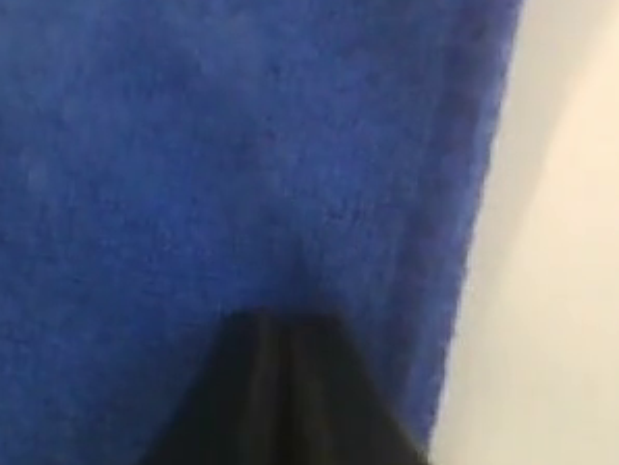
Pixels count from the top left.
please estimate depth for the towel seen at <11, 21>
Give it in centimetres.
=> 11.3 cm
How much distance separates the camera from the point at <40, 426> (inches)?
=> 4.7 in
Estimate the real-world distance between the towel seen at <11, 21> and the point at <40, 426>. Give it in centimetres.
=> 4.6 cm
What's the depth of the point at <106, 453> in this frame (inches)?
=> 4.7 in
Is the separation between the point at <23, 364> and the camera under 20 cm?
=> yes
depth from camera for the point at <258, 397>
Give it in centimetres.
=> 9.7 cm
